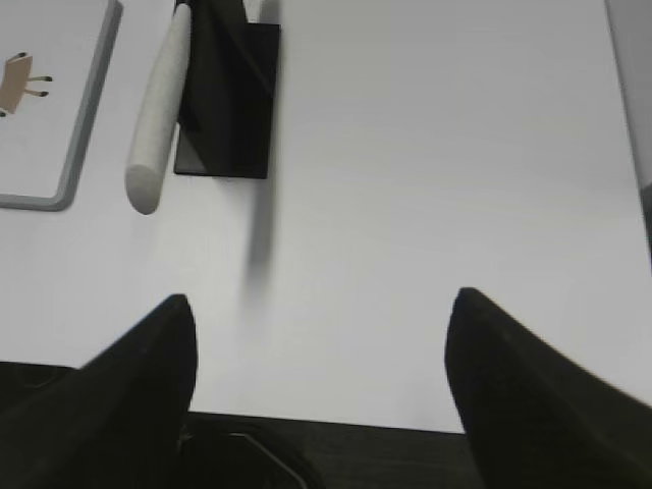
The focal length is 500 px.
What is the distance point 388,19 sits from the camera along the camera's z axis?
1.524 ft

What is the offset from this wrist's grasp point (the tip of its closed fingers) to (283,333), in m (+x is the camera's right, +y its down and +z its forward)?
(-0.032, 0.056, 0.258)

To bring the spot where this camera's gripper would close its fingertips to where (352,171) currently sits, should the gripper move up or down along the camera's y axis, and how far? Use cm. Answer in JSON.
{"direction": "up", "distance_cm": 7.1}

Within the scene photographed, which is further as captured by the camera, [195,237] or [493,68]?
[493,68]

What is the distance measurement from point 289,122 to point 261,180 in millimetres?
59

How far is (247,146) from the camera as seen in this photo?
0.423m

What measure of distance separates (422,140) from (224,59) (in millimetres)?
173

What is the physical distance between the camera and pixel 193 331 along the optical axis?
11.8 cm

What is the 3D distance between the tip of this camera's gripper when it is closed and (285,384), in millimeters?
265

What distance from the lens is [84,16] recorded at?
1.522 feet

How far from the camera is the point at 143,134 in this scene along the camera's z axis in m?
0.266

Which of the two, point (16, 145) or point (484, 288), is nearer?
point (484, 288)

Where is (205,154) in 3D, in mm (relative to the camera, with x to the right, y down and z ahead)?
(-93, -54, 382)

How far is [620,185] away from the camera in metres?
0.410

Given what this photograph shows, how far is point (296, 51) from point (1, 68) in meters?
0.263

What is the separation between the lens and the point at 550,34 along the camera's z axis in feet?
1.495

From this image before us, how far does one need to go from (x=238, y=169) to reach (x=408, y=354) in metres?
0.200

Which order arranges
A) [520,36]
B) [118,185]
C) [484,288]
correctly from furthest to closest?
[520,36]
[118,185]
[484,288]

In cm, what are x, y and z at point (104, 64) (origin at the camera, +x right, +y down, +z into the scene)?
(-20.1, -14.5, 45.2)

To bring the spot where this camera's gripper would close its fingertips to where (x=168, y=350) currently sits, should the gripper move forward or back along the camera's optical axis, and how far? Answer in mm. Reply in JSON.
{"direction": "back", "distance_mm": 20}

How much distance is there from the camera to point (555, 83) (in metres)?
0.440

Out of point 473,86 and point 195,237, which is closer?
point 195,237

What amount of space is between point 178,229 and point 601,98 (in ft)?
1.229

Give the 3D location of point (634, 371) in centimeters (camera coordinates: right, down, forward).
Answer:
(22.3, 10.6, 36.7)

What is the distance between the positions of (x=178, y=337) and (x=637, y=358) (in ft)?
1.233

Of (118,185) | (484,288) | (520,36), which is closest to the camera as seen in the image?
(484,288)

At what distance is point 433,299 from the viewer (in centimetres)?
38.4
